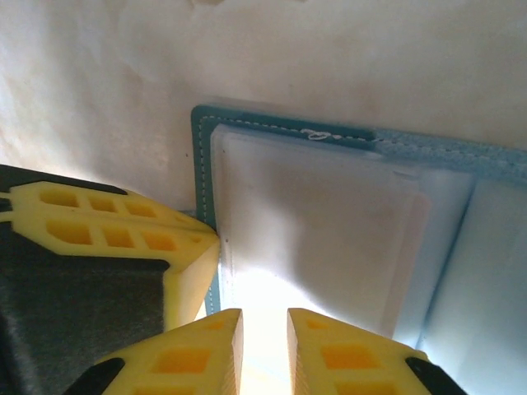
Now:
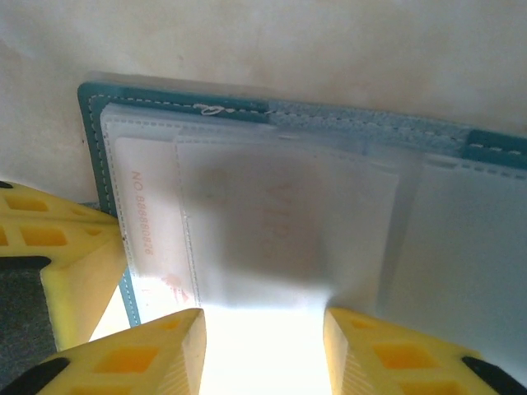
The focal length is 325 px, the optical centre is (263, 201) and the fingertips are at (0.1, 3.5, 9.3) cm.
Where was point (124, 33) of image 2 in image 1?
[240, 63]
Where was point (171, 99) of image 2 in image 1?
[279, 123]
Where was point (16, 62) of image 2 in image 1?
[138, 84]
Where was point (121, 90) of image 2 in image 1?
[231, 113]
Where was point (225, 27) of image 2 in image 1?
[338, 60]
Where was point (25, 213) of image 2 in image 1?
[142, 219]
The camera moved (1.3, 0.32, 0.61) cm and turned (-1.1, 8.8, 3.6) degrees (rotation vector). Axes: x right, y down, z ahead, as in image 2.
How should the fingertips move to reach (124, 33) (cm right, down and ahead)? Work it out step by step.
In image 1: (240, 63)
Lens distortion: small
Without the rotation = (240, 63) rotated by (1.1, -8.8, -3.6) degrees = (179, 55)
Parallax in x = 179 − 124 = 55 px
Pixels from centre = 179 − 263 = -84 px
Depth = (focal length × move right − pixels from centre × move ahead) ÷ parallax = (325 × 1.3 − (-84) × 0.61) ÷ 55 = (422.5 − (-51.24)) ÷ 55 = 473.74 ÷ 55 = 8.6 cm
Right of the camera = (x − centre x) × depth ÷ focal length = (124 − 263) × 8.6 ÷ 325 = -3.7 cm
Down from the camera = (y − centre y) × depth ÷ focal length = (33 − 201) × 8.6 ÷ 325 = -4.4 cm
Offset = (right, down, depth) − fingertips = (-3.7, -4.4, 8.6) − (0.1, 3.5, 9.3) = (-3.8, -7.9, -0.7) cm
Would closing now pinch that exact spot? no
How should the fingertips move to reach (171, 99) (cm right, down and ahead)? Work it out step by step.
In image 1: (279, 123)
Lens distortion: small
Without the rotation = (279, 123) rotated by (1.1, -8.8, -3.6) degrees = (224, 117)
Parallax in x = 224 − 171 = 53 px
Pixels from centre = 224 − 263 = -39 px
Depth = (focal length × move right − pixels from centre × move ahead) ÷ parallax = (325 × 1.3 − (-39) × 0.61) ÷ 53 = (422.5 − (-23.79)) ÷ 53 = 446.29 ÷ 53 = 8.4 cm
Right of the camera = (x − centre x) × depth ÷ focal length = (171 − 263) × 8.4 ÷ 325 = -2.4 cm
Down from the camera = (y − centre y) × depth ÷ focal length = (99 − 201) × 8.4 ÷ 325 = -2.6 cm
Offset = (right, down, depth) − fingertips = (-2.4, -2.6, 8.4) − (0.1, 3.5, 9.3) = (-2.5, -6.1, -0.9) cm
Would closing now pinch that exact spot? no
